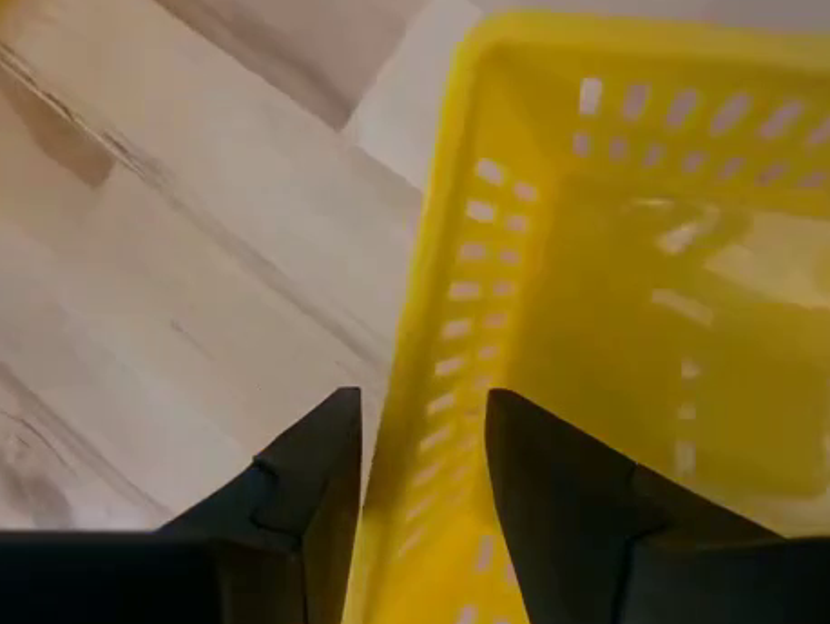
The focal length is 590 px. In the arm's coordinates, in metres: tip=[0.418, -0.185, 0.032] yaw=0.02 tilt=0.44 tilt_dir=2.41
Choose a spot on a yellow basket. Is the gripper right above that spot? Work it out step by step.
Yellow basket: at (667, 311)
Spot straight below the gripper: (435, 417)
Offset right in the image ≈ 0.043 m
Offset up in the image ≈ 0.018 m
Image right, in the arm's axes = (cos(yaw), sin(yaw)) = (cos(0.02), sin(0.02)) = (1.000, 0.020)
Image up, in the arm's axes = (-sin(yaw), cos(yaw)) = (-0.020, 1.000)
Move = offset right × image right + offset up × image up = 0.043 × (1.000, 0.020) + 0.018 × (-0.020, 1.000) = (0.043, 0.019) m
New position = tip + move = (0.418, -0.185) + (0.043, 0.019) = (0.461, -0.166) m
Distance to move = √(0.043² + 0.019²) = 0.047 m
Lined up (within 0.02 m)? 0.047 ≥ 0.02, so no
